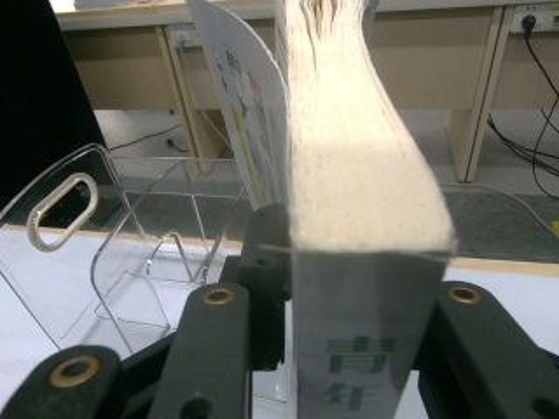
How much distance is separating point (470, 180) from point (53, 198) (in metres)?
1.61

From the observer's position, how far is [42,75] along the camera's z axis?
1303 millimetres

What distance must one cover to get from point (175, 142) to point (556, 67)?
174.6cm

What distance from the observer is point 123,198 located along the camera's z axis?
1.276ft

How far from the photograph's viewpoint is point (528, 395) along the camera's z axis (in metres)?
0.05

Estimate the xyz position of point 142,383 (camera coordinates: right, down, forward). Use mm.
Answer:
(-23, 29, 63)

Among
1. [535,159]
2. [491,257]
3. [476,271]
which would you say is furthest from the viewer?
[535,159]

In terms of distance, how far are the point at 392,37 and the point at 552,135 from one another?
42.53 inches

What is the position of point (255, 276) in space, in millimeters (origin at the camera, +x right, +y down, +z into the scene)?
(-5, 14, 77)

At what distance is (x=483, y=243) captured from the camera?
1294 millimetres

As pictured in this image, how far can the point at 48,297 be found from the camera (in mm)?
310

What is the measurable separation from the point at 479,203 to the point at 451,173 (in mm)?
223

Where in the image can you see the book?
(357, 236)

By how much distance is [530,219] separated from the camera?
1.36m

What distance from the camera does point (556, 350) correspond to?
0.29m

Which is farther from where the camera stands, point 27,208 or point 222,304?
point 27,208

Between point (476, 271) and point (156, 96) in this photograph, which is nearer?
point (476, 271)

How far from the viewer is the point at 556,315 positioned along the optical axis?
319 mm
